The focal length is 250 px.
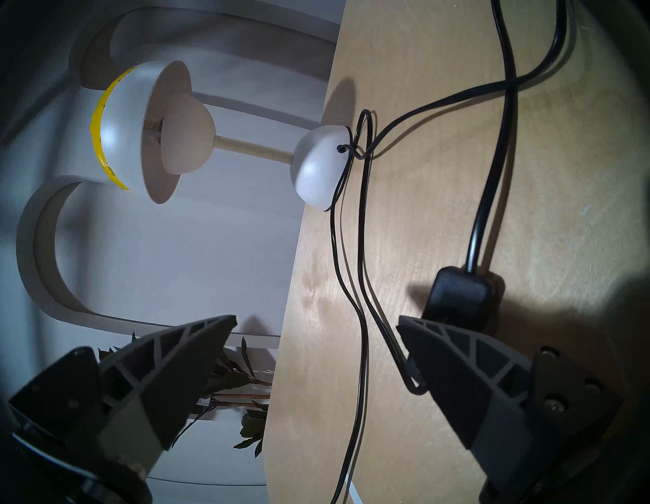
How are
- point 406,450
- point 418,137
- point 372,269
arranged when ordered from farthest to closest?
point 372,269, point 418,137, point 406,450

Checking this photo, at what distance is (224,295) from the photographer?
59.08 inches

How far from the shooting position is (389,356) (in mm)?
168

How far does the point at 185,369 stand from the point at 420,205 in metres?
0.156

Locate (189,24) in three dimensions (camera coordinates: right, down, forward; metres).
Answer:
(-0.893, -1.533, 1.331)

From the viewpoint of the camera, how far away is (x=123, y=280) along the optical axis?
52.26 inches

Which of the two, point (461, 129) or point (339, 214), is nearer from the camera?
point (461, 129)

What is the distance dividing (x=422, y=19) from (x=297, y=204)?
1.339 metres

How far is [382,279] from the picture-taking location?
0.191m

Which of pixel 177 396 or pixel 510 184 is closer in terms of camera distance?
pixel 177 396

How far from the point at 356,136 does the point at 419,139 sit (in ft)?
0.392

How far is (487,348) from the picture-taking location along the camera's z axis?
7.0 cm

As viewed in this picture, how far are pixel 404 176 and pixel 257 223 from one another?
1415 millimetres

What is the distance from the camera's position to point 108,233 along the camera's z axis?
4.212ft

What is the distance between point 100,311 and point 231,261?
0.875 meters

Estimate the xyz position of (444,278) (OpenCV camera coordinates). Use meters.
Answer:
(0.056, 0.012, 0.108)

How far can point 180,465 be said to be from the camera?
4.634 feet

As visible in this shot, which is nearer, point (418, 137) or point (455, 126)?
point (455, 126)

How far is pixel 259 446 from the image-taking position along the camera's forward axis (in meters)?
1.074

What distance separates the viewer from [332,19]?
1.405m

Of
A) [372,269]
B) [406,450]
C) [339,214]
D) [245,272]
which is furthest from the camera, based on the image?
[245,272]

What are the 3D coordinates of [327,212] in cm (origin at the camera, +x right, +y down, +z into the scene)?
(0.8, -5.3, 34.2)

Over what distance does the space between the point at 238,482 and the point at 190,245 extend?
5.867 feet
